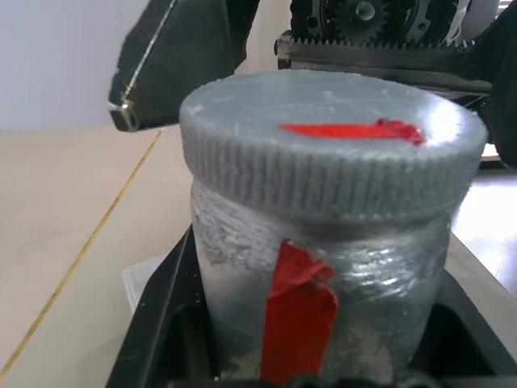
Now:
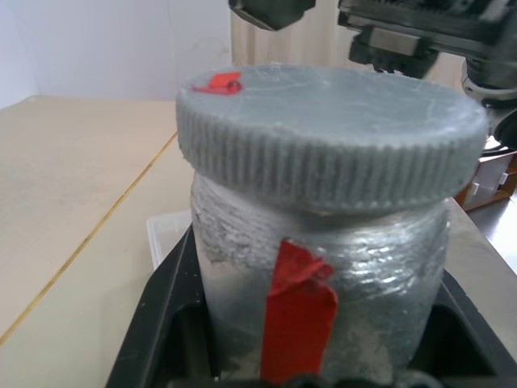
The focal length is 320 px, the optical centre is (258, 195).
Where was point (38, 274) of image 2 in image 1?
[0, 345]
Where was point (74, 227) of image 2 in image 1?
[39, 282]
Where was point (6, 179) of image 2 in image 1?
out of view
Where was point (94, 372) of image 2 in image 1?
out of view
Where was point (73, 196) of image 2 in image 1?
[35, 244]
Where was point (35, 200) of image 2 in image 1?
out of view
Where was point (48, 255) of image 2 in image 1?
[10, 319]
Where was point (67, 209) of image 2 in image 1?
[29, 261]
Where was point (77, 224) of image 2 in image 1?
[43, 277]
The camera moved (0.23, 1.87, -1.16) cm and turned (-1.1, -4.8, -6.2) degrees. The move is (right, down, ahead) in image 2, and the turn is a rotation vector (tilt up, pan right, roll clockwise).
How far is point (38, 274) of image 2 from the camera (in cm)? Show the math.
Same point in image 1: (0, 345)
Lens distortion: too large to triangulate
Depth ~ 24.3 cm
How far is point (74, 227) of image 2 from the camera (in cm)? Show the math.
Same point in image 1: (39, 282)
Lens distortion: small
Corrected for the turn = (39, 282) rotated by (1.1, 4.8, 6.2) degrees = (70, 250)
Shift in y = 250 - 227 = 23 px
Pixels from centre = 250 - 195 = 55 px
Depth = (focal length * move down - pixels from centre * move ahead) / shift = (320 * 1.87 - 55 * (-1.16)) / 23 = (598.4 - (-63.8)) / 23 = 662.2 / 23 = 28.8 cm
